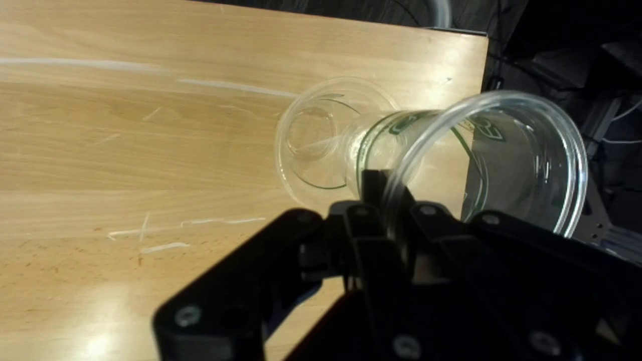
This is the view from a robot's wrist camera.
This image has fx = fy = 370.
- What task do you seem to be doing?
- I seem to be moving one clear cup near another on the table, perhaps to stack them.
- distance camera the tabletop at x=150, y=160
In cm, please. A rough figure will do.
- 32 centimeters
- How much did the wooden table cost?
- I can't tell what the table cost from a photo.
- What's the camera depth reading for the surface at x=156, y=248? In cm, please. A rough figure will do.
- 34 centimeters
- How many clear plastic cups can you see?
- I can see two clear plastic cups.
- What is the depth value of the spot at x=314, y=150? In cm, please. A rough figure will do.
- 35 centimeters
